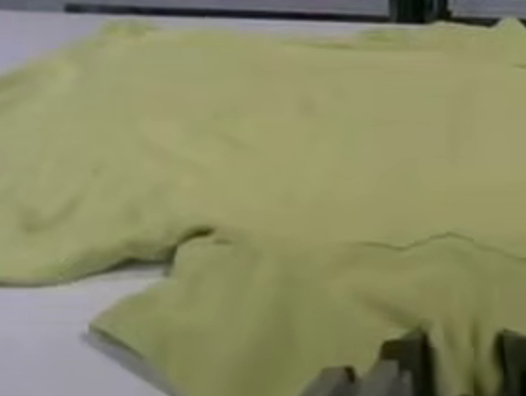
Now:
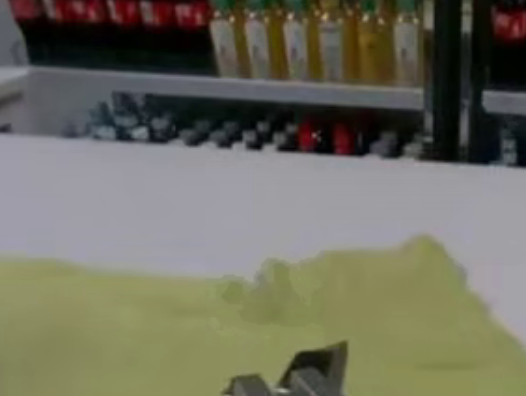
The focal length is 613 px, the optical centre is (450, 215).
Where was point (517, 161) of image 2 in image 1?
hidden
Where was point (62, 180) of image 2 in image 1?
[6, 41]
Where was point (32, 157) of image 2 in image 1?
out of view
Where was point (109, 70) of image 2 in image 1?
out of view
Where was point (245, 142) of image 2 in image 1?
hidden
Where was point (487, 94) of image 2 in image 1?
out of view
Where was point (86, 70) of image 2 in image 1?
out of view
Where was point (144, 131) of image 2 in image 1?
hidden
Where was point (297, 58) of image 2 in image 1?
out of view
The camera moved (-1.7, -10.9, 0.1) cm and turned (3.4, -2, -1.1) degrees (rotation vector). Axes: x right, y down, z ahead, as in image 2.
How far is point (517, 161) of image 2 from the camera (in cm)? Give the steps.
Match in image 1: hidden, so can't triangulate
Depth ≈ 128.8 cm
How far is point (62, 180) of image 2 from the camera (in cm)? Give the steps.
Match in image 1: (6, 41)
Lens distortion: too large to triangulate
Depth ≈ 62.2 cm
